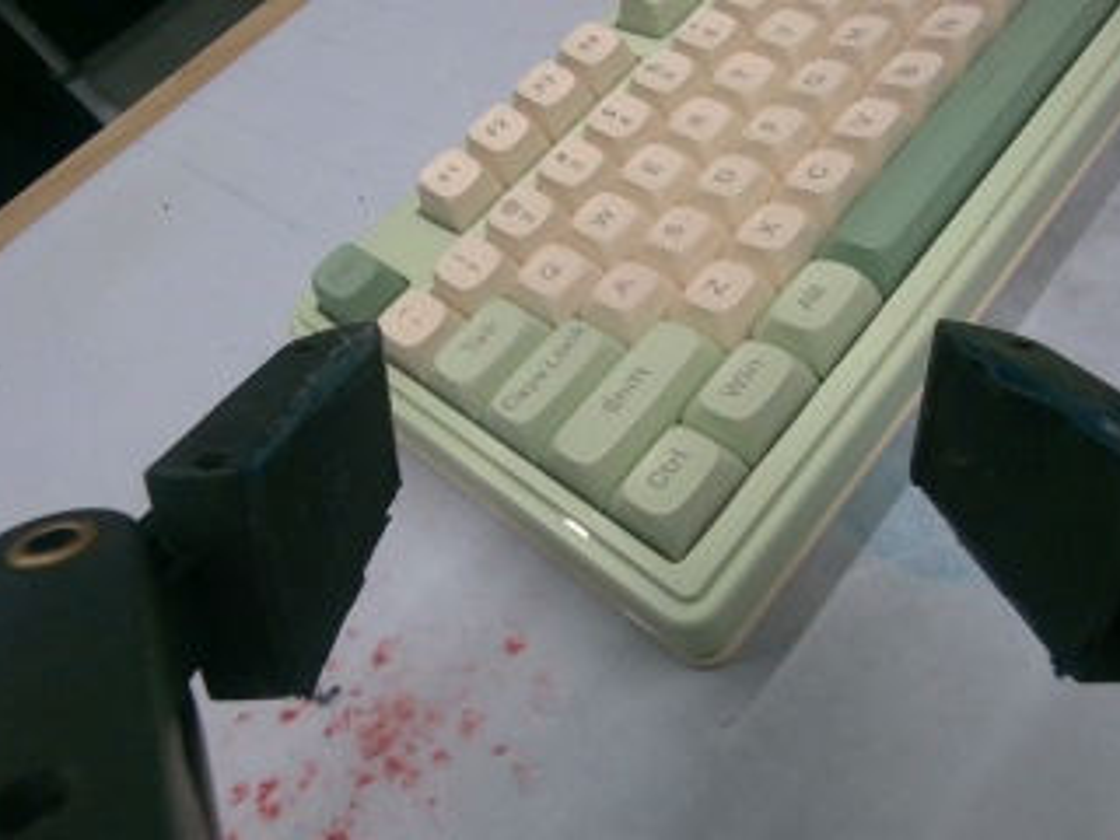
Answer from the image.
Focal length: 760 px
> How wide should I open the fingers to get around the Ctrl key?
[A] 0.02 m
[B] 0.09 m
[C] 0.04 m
A
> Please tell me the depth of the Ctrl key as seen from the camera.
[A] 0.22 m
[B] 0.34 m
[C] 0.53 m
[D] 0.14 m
D
